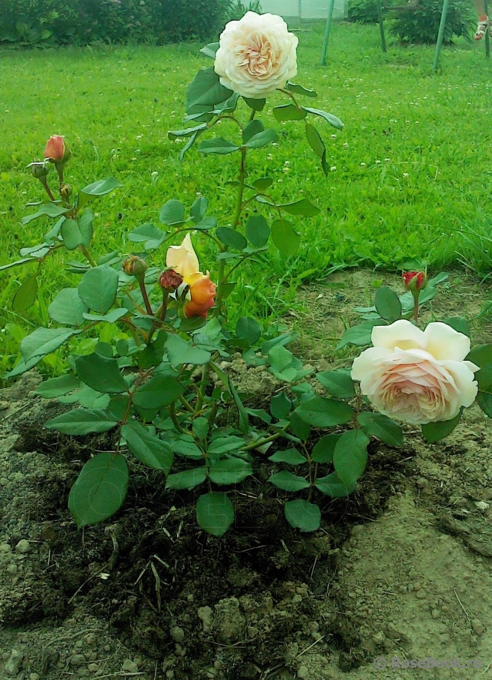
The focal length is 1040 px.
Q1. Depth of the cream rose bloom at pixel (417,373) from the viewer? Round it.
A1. 77 cm.

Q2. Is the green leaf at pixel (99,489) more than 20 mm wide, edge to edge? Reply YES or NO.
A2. YES.

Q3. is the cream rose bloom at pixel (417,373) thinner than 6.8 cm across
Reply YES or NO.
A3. NO.

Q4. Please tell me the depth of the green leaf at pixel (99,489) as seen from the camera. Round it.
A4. Looks like 81 cm.

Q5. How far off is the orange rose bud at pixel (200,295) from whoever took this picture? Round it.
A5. Roughly 83 cm.

